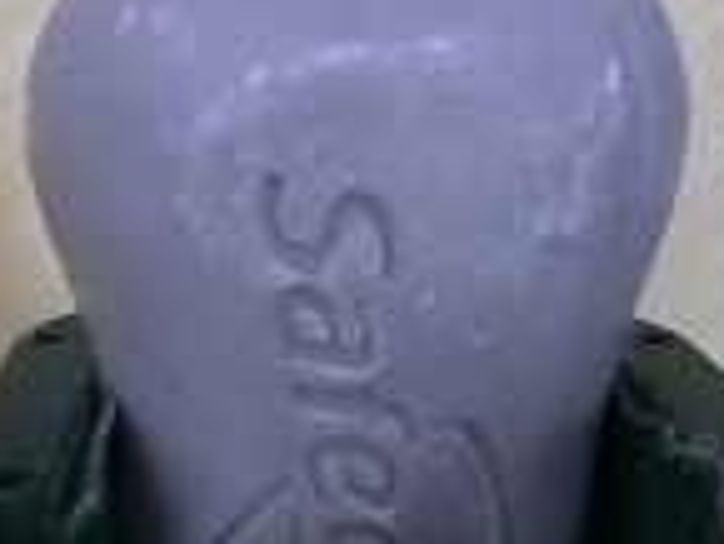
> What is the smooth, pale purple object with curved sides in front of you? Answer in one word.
Soap
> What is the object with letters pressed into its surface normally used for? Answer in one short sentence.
It is used for washing hands and skin.
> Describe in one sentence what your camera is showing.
A close-up of a pale purple bar of soap with lettering pressed into it, between two dark gripper fingers above a light wood-like surface.
> Where along the depth axis is the purple soap at (x=357, y=336), counting from the camera?
0.073 m
